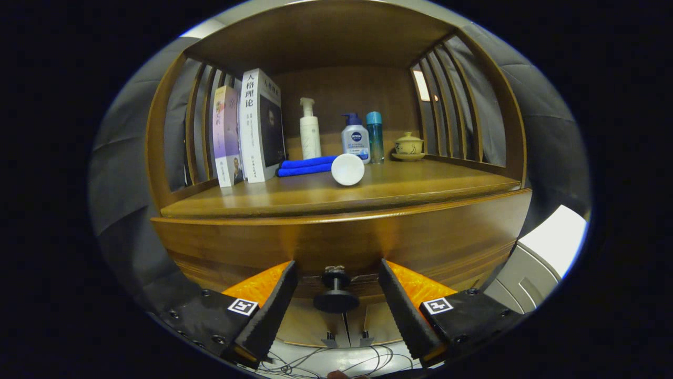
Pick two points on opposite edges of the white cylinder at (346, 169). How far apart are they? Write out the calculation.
Real size ≈ 3.7 cm
Endpoints: (330, 169), (364, 169)
Size in the image = 364 - 330 = 34 px
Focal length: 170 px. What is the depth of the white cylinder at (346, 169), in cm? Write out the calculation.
Depth = focal length · real size / size in the image = 170 · 3.7 / 34 = 18.5 cm
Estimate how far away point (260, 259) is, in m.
0.14
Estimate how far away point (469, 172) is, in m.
0.22
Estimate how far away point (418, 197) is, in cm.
14.0
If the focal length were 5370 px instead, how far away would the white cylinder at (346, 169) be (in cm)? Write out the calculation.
Depth = focal length · real size / size in the image = 5370 · 3.7 / 34 = 584.4 cm
